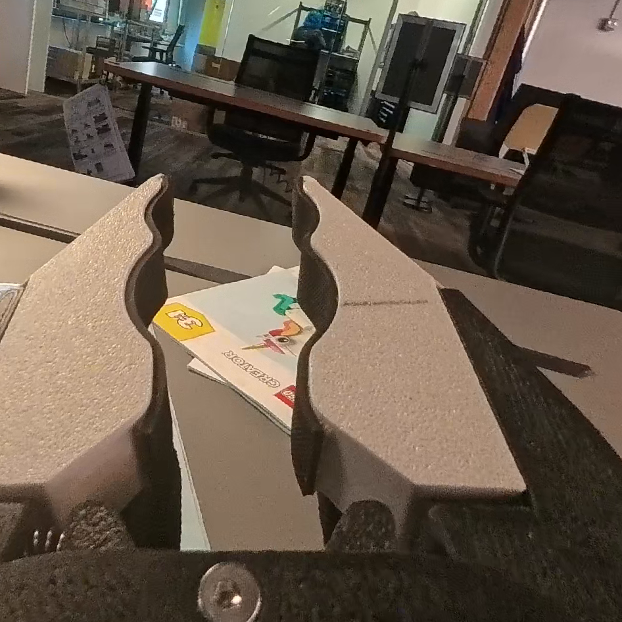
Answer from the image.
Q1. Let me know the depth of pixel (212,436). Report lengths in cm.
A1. Pixel (212,436) sits about 23.9 cm away.

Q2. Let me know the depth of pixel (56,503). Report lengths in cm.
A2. Pixel (56,503) sits about 6.4 cm away.

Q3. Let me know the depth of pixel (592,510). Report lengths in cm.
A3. Pixel (592,510) sits about 7.1 cm away.

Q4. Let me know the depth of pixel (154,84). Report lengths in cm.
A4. Pixel (154,84) sits about 202.6 cm away.

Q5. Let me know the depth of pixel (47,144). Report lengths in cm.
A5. Pixel (47,144) sits about 321.0 cm away.

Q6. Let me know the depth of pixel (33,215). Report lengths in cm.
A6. Pixel (33,215) sits about 38.3 cm away.

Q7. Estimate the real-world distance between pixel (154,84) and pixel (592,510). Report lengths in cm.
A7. About 229.5 cm.

